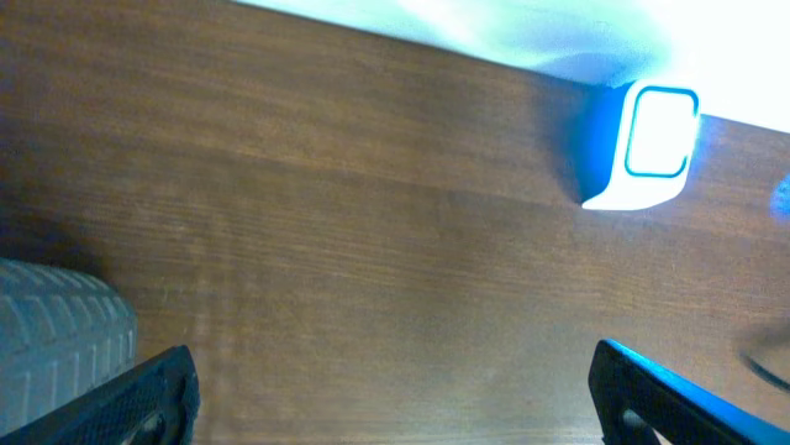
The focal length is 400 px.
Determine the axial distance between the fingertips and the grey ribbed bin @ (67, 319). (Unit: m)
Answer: 0.112
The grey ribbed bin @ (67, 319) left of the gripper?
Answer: Yes.
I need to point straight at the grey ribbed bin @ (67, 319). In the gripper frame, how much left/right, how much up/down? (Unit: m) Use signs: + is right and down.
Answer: (-0.192, 0.080)
